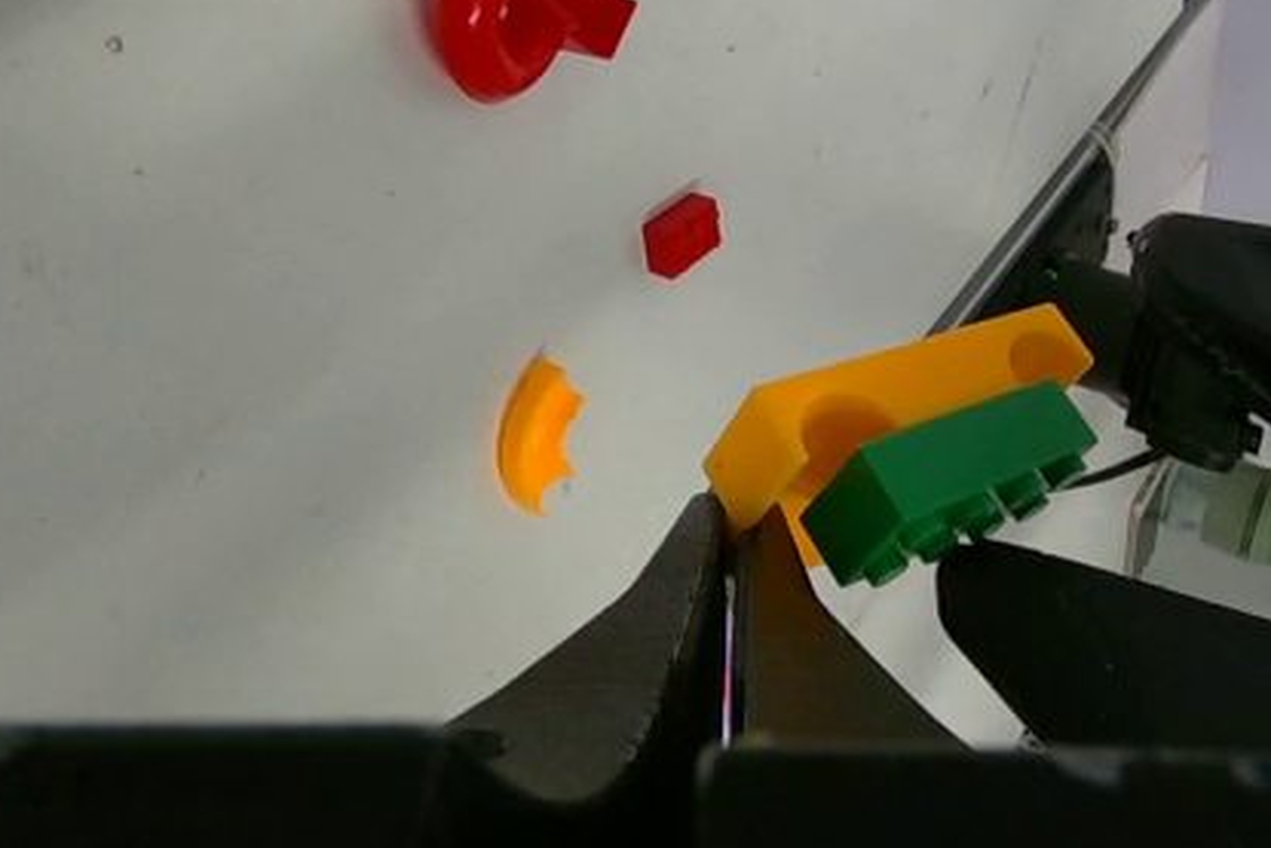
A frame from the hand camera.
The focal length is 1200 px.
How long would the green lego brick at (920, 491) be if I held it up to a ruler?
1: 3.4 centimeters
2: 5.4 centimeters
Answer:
1
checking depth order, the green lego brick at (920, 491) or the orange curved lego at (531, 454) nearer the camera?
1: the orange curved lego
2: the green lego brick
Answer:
2
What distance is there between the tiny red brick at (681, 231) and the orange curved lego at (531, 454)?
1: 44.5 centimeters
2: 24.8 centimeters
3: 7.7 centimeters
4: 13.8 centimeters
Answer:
3
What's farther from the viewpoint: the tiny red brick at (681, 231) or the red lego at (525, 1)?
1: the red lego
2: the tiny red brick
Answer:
2
